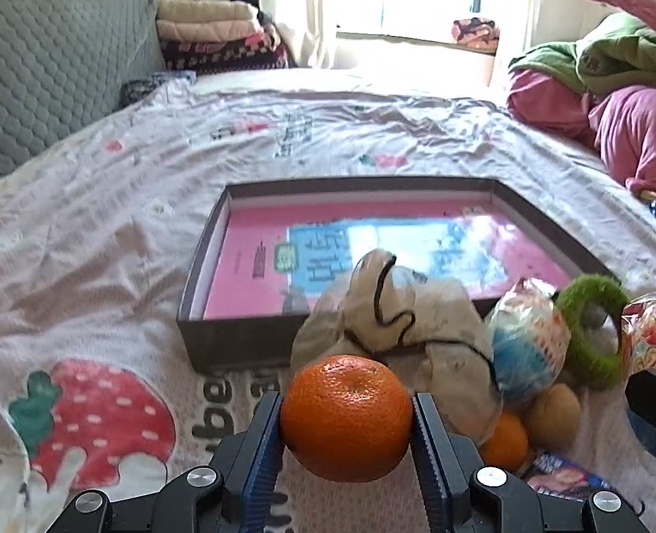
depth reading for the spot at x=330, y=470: 3.8 inches
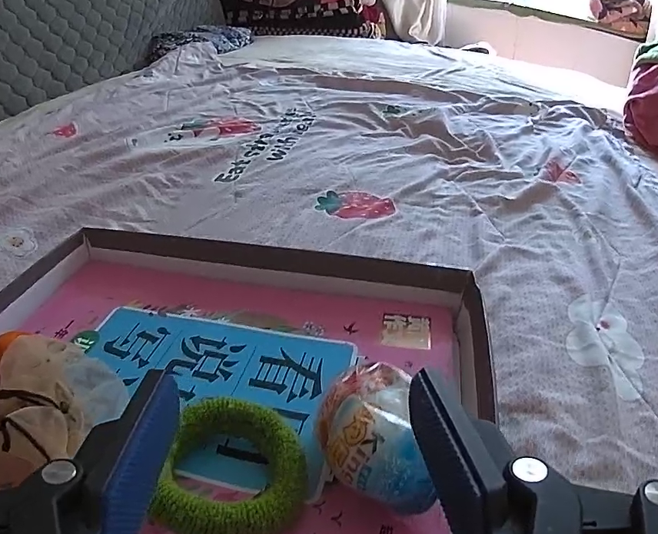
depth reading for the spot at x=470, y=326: 10.9 inches
